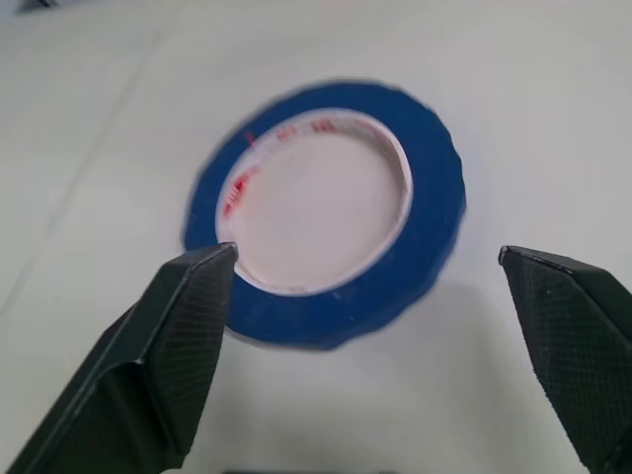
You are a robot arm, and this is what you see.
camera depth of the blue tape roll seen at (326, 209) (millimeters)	153
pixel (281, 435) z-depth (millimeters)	115
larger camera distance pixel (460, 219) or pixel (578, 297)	pixel (460, 219)
